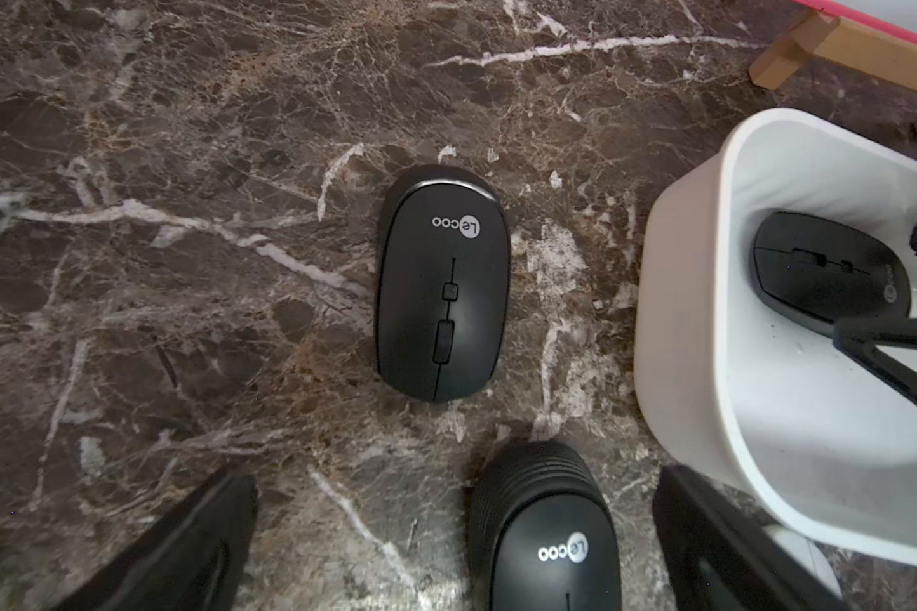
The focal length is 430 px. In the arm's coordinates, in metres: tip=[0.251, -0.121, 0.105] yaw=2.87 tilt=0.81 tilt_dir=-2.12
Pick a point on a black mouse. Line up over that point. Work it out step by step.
Black mouse: at (445, 242)
Where the gripper would land: (394, 439)
Offset right in the picture ≈ 0.013 m
Offset up in the picture ≈ 0.072 m
Picture right, in the arm's axes = (cos(yaw), sin(yaw)) = (cos(2.87), sin(2.87)) = (-0.963, 0.268)
Picture up, in the arm's axes = (-sin(yaw), cos(yaw)) = (-0.268, -0.963)
Move = offset right × picture right + offset up × picture up = 0.013 × (-0.963, 0.268) + 0.072 × (-0.268, -0.963) = (-0.032, -0.066) m
Target = tip + move = (0.251, -0.121) + (-0.032, -0.066) = (0.219, -0.187) m
Length of the move = √((-0.032)² + (-0.066)²) = 0.073 m
Lined up before the move (within 0.02 m)? 0.073 ≥ 0.02, so no
